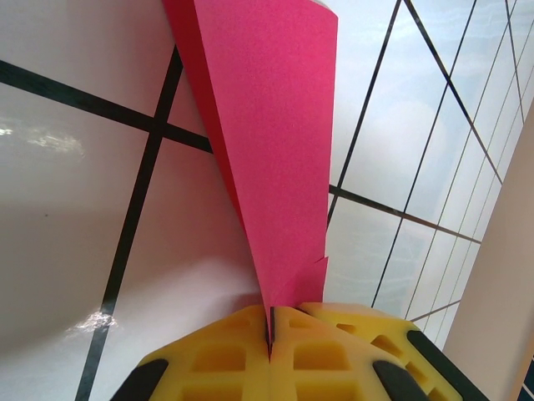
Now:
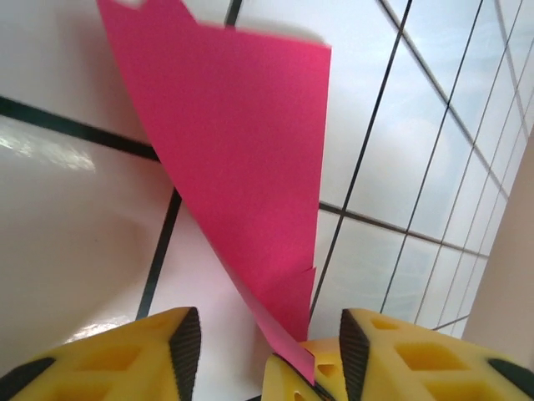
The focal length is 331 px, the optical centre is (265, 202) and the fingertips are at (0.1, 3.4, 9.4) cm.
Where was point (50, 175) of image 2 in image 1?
out of view
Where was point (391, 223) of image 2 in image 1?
[387, 205]
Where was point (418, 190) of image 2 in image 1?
[415, 171]
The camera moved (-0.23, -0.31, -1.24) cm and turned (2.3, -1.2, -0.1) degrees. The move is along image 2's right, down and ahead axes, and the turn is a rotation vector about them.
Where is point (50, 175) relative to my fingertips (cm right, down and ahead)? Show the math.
In image 1: out of view, so can't triangulate
Estimated depth ≈ 7.8 cm
Right of the camera = (x - centre x) · depth / focal length = (50 - 265) · 7.8 / 331 = -5.1 cm
Down from the camera = (y - centre y) · depth / focal length = (175 - 202) · 7.8 / 331 = -0.6 cm
From the fingertips = (right, down, depth) - fingertips = (-5.1, -0.6, 7.8) - (0.1, 3.4, 9.4) = (-5.2, -4.0, -1.6) cm
Would closing now pinch that exact spot? no
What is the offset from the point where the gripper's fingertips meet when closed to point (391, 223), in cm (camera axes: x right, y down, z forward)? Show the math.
In image 1: (387, 205)
Lens distortion: small
Without the rotation = (387, 205) rotated by (-2.3, 1.2, 0.1) degrees = (395, 219)
Disparity in x = 395 - 391 = 4 px, too small to triangulate
Estimated depth ≈ 22.4 cm
Right of the camera = (x - centre x) · depth / focal length = (391 - 265) · 22.4 / 331 = 8.5 cm
Down from the camera = (y - centre y) · depth / focal length = (223 - 202) · 22.4 / 331 = 1.4 cm
From the fingertips = (right, down, depth) - fingertips = (8.5, 1.4, 22.4) - (0.1, 3.4, 9.4) = (8.4, -2.0, 13.0) cm
Would closing now pinch that exact spot? no
